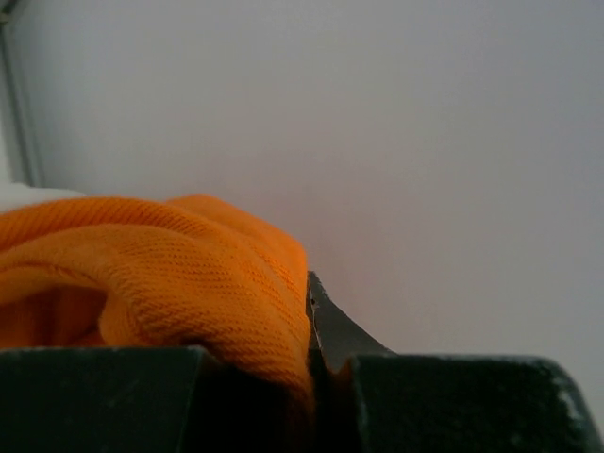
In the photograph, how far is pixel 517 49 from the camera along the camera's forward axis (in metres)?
0.173

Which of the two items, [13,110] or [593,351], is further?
[13,110]

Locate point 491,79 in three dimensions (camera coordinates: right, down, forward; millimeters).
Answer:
(93, -73, 179)

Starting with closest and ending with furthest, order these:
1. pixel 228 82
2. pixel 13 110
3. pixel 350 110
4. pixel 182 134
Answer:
1. pixel 350 110
2. pixel 228 82
3. pixel 182 134
4. pixel 13 110

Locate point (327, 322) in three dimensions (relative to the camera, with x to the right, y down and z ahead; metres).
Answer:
(0.007, 0.024, 0.094)

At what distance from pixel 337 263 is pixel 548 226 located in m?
0.112

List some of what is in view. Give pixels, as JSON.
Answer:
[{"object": "orange cloth", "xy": [170, 274]}]

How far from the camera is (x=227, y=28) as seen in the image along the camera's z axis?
272 mm

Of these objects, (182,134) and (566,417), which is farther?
(182,134)

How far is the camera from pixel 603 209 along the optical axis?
156 millimetres

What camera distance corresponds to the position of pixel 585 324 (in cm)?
16.1

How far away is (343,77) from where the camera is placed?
22.2cm

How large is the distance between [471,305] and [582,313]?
4.6 cm

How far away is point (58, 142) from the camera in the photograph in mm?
410

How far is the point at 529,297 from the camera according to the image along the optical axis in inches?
6.77

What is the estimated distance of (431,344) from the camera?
0.198 meters

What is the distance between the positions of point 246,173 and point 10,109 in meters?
0.328

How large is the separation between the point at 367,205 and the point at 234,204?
10.4 centimetres
